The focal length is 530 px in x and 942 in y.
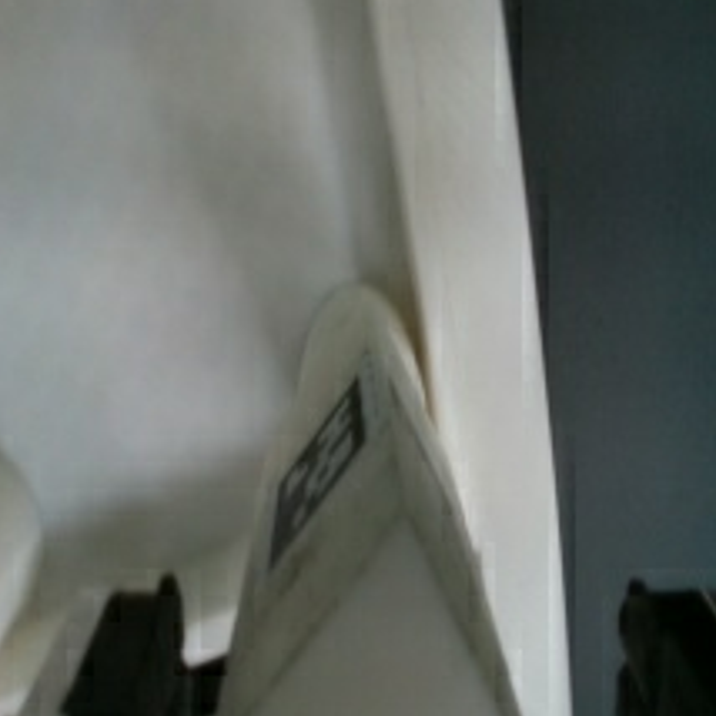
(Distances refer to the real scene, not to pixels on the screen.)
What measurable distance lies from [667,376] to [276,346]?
11.8 cm

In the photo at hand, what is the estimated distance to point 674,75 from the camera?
0.480ft

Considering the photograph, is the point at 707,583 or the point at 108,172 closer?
the point at 108,172

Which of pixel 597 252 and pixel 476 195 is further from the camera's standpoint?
pixel 597 252

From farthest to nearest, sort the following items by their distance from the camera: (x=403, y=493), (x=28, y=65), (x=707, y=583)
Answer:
(x=707, y=583), (x=28, y=65), (x=403, y=493)

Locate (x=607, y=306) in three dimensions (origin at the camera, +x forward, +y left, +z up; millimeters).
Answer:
(156, -74, 9)

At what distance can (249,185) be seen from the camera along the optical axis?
5.72 inches

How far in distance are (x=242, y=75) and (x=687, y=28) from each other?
122 millimetres

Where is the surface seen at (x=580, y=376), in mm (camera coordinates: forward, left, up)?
(159, -67, -3)

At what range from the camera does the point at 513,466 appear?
13.2cm

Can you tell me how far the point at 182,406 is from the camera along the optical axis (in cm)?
15.4

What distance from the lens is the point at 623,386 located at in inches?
6.29

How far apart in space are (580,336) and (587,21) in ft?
0.164

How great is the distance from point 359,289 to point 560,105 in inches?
2.48

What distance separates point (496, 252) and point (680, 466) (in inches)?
3.40

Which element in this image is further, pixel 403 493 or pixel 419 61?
pixel 419 61

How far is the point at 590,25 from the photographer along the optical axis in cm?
14.4

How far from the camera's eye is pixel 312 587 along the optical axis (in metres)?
0.069

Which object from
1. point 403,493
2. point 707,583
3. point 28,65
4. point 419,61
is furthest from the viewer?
point 707,583

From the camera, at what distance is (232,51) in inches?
5.51

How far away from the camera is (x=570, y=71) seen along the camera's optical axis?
0.478 feet

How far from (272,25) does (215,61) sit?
16mm

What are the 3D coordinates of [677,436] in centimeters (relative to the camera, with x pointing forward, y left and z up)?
(16.3, -9.9, -1.4)
